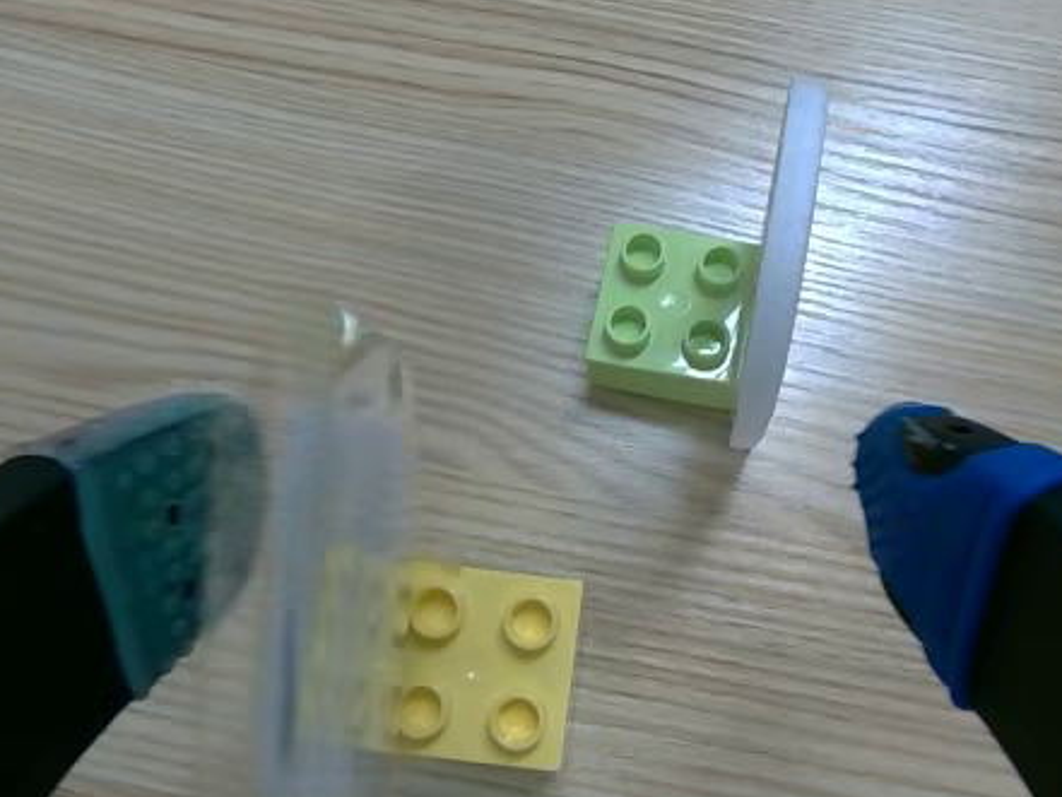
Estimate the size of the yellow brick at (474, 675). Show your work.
True span ~ 3.8 cm
Opposite edges: (463, 763), (488, 569)
Span in the image = sqrt((488 - 463)**2 + (763 - 569)**2) = 196 px
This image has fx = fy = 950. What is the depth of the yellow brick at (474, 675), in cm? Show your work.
Depth = focal length * true span / span in the image = 950 * 3.8 / 196 = 18.4 cm
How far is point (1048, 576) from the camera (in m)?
0.092
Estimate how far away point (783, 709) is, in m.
0.201
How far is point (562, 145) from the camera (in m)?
0.229
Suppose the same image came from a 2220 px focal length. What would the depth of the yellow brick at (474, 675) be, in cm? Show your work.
Depth = focal length * true span / span in the image = 2220 * 3.8 / 196 = 43.0 cm
